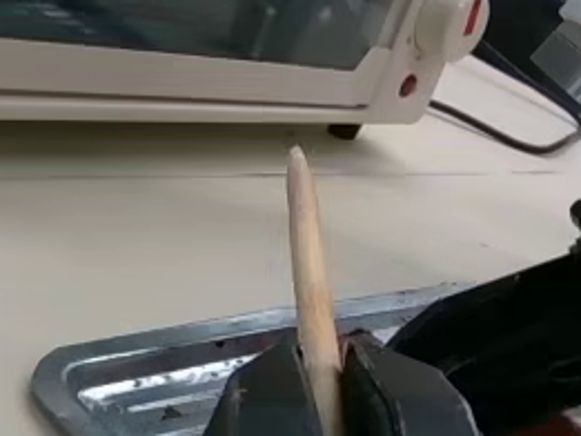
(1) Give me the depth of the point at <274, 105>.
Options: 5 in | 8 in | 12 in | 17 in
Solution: 17 in
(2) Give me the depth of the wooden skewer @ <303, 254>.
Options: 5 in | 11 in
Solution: 5 in
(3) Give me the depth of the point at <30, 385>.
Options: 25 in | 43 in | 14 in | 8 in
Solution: 8 in
